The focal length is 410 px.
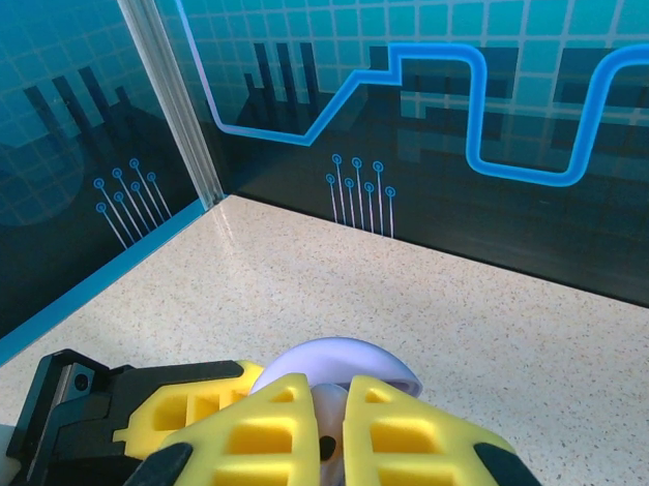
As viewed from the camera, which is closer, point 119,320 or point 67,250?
point 119,320

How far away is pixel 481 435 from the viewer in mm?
64

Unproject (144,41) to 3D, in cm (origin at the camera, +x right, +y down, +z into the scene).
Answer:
(-30.6, -34.2, 68.7)

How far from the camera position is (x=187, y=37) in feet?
2.217

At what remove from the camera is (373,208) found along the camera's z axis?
0.656 metres

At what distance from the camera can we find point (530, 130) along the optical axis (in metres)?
0.452

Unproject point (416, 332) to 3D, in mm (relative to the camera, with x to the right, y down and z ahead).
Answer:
(117, 113, 511)

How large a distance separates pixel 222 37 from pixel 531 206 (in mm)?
517

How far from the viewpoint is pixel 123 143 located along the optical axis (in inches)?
28.30

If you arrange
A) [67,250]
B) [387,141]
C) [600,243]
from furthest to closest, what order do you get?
[67,250], [387,141], [600,243]

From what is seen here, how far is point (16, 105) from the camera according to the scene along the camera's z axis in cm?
58.0

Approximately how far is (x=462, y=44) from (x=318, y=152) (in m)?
0.276

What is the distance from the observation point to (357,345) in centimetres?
10.9

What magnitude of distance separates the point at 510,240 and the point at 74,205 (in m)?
0.687

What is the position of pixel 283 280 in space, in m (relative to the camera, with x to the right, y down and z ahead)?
(-0.064, 0.058, 0.624)

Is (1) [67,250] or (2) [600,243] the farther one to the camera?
(1) [67,250]

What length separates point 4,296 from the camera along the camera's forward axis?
625 mm

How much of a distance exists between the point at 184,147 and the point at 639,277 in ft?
2.516

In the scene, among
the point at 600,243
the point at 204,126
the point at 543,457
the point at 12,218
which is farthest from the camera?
the point at 204,126

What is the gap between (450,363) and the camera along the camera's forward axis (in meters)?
0.469

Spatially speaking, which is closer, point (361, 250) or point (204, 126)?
point (361, 250)

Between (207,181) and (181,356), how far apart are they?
0.433 meters

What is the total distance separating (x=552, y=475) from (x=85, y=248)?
74.8 centimetres
